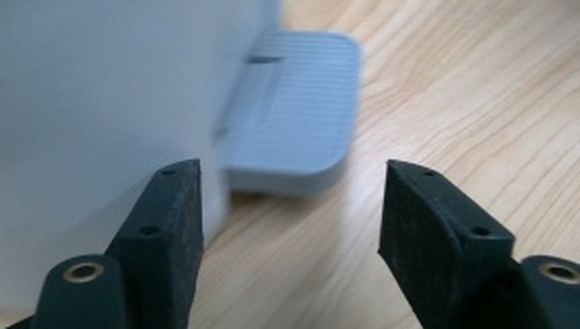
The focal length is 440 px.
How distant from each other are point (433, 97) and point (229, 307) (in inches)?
4.69

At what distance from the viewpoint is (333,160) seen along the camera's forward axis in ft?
0.43

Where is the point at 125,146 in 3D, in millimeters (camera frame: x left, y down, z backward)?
(39, -4, -101)

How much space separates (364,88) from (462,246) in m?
0.13

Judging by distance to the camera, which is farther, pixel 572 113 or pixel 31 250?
pixel 572 113

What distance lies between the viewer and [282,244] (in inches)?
5.64

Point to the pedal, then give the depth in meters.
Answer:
[293, 115], 0.142 meters

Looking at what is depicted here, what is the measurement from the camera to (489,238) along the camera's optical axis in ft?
0.23

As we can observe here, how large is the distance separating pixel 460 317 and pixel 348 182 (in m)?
0.09

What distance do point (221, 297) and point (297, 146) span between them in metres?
0.05

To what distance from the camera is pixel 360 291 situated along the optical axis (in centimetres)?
13.3

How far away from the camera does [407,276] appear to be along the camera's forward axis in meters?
0.09

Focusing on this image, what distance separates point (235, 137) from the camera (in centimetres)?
13.6

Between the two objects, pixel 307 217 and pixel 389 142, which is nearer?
pixel 307 217

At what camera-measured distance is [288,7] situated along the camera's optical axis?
0.24m

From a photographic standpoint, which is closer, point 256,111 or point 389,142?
point 256,111

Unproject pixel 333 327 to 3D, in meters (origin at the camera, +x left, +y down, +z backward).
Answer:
(-0.012, 0.046, -0.126)

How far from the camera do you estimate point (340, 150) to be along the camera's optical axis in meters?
0.13
